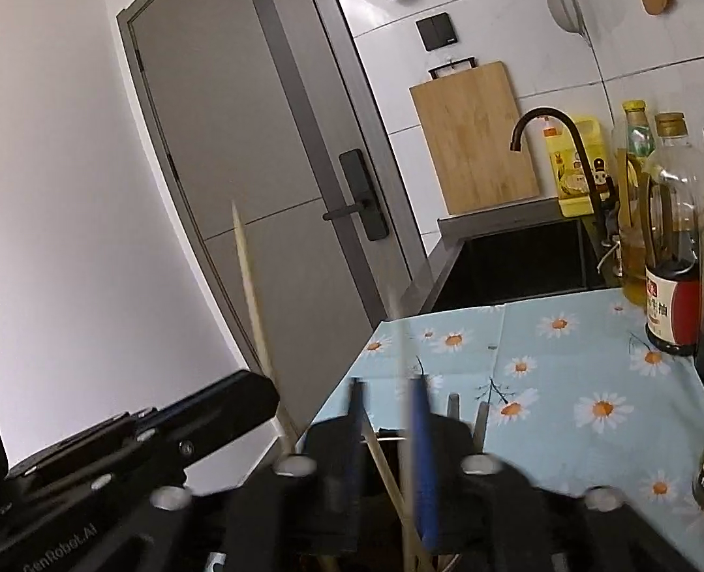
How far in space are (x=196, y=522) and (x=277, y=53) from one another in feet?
4.228

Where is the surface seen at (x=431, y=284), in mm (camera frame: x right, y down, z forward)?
(161, -4, 804)

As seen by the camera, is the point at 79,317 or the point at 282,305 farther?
the point at 282,305

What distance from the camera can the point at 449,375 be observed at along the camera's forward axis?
0.490 metres

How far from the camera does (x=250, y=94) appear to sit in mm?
1175

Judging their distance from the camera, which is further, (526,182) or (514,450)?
(526,182)

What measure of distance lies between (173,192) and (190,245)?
0.231 m

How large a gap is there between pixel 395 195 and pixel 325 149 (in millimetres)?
258

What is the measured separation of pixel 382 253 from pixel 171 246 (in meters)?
0.891

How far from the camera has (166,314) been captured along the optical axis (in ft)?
4.821

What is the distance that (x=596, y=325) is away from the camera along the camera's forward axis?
0.453m

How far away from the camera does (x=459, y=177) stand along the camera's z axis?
3.275 ft

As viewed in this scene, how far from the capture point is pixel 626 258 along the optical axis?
0.447 meters

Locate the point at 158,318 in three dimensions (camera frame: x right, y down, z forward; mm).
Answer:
(-760, 124, 1434)

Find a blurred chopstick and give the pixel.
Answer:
(403, 362)

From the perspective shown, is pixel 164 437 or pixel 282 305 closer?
pixel 164 437

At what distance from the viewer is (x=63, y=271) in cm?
111.6

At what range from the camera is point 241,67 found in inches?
45.16
